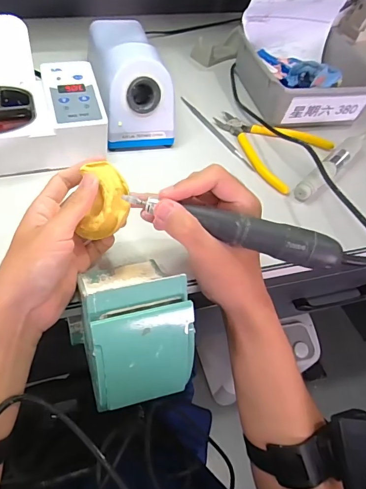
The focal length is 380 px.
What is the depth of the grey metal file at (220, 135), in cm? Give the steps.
Endpoints: (180, 97), (253, 169)
Physical size ~ 13.7 cm
Apparent size = sqrt((253 - 180)**2 + (169 - 97)**2) = 103 px
Depth = focal length * physical size / apparent size = 380 * 13.7 / 103 = 50.5 cm
